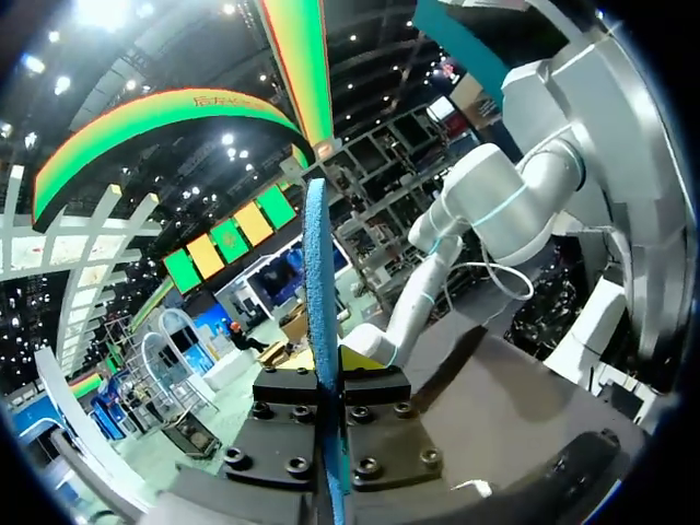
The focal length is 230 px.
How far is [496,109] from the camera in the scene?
4298 mm

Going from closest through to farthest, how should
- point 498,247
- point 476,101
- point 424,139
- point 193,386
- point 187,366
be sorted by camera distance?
point 498,247 < point 424,139 < point 193,386 < point 187,366 < point 476,101

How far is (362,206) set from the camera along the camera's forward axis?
2.435 metres

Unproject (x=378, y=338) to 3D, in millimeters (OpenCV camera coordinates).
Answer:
(86, 178, 514)

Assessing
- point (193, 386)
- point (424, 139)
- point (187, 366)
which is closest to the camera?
point (424, 139)

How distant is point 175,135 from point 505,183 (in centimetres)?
532.0

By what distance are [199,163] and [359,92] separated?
4784 mm

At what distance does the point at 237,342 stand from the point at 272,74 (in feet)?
20.077

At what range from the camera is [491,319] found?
166.4 centimetres

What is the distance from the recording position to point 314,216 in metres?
0.086

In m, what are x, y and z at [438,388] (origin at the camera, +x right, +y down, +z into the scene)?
(0.306, 0.404, 0.611)

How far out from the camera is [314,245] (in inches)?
3.30

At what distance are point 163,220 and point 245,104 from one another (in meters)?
4.160

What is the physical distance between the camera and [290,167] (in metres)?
6.565

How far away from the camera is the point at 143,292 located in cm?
614.1

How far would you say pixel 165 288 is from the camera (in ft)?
20.314

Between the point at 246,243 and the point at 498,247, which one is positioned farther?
the point at 246,243

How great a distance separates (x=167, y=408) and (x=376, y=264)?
535.5cm

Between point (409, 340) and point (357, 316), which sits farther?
point (357, 316)

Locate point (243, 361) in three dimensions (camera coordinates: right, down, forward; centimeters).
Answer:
(-222.3, 225.5, 456.4)

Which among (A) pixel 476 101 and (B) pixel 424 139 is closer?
(B) pixel 424 139

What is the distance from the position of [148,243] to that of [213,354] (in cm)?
390.9

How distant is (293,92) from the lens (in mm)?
3684
